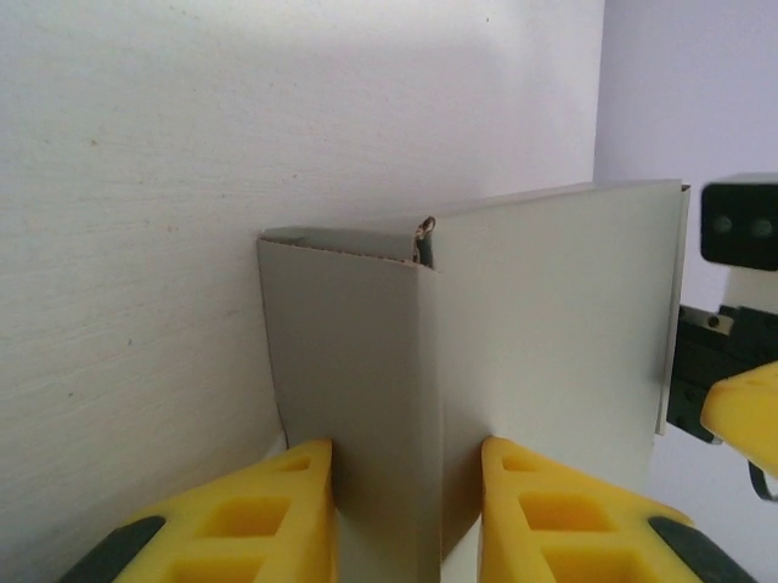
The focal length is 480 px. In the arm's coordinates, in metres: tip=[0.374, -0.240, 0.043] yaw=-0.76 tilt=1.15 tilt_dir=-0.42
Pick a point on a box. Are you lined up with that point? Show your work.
Box: pixel (486, 352)
Spot straight below the gripper: (287, 441)
Error right in the picture ≈ 0.003 m
Error up in the picture ≈ 0.025 m
Picture right, in the arm's axes = (cos(yaw), sin(yaw)) = (cos(-0.76), sin(-0.76)) = (0.725, -0.689)
Picture up, in the arm's axes = (-sin(yaw), cos(yaw)) = (0.689, 0.725)
Move = error right × picture right + error up × picture up = 0.003 × (0.725, -0.689) + 0.025 × (0.689, 0.725) = (0.019, 0.016) m
New position = tip + move = (0.374, -0.240) + (0.019, 0.016) = (0.393, -0.224) m
Length of the move = √(0.019² + 0.016²) = 0.025 m
Lined up (within 0.02 m)? 0.025 ≥ 0.02, so no
